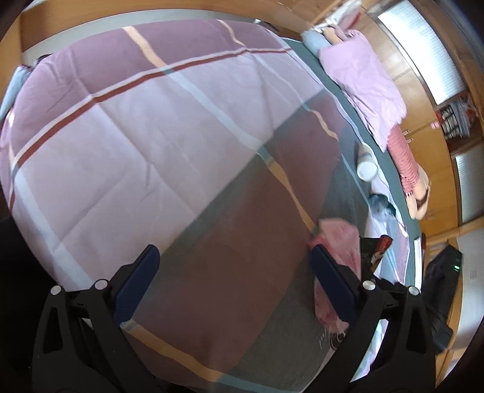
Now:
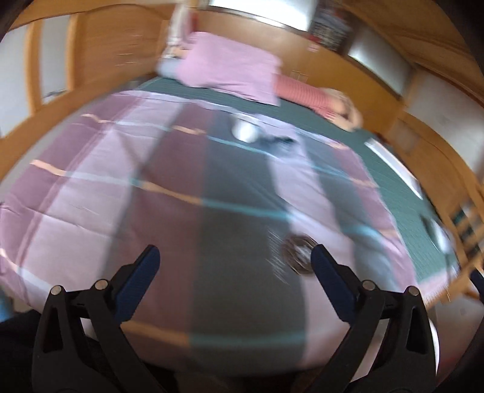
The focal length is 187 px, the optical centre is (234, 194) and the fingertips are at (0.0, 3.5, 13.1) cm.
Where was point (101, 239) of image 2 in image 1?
[178, 209]
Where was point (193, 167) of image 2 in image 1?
[317, 173]
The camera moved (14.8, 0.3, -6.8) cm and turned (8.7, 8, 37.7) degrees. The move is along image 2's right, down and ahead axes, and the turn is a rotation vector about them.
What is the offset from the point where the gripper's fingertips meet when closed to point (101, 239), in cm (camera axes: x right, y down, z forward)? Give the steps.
Match in image 1: (178, 209)
Lens distortion: too large to triangulate
Depth ≈ 20.1 cm
Right of the camera ≈ -18.2 cm
Down from the camera ≈ 6.1 cm
From the fingertips = (right, down, depth) - fingertips = (-18.2, 6.1, 20.1) - (0.0, 3.5, 13.1) = (-18.2, 2.6, 7.0) cm
If I closed now, would that point be between the fingertips? no
